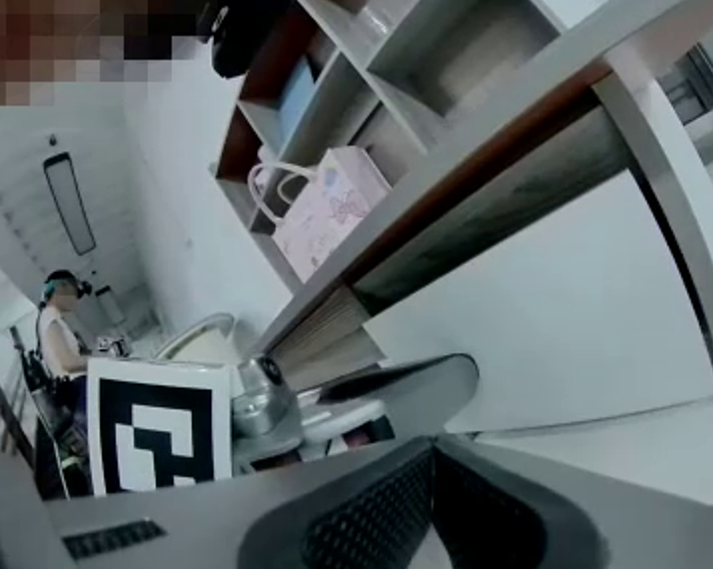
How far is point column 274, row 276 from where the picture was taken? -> 123.5 centimeters.
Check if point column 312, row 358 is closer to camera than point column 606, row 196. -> No.
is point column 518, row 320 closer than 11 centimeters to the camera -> No.
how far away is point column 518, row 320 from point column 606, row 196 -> 7.4 centimeters.
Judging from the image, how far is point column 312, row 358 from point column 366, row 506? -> 28.6 centimeters.
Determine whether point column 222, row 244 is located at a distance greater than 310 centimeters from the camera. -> No.
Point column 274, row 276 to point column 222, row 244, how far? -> 43.5 centimeters.
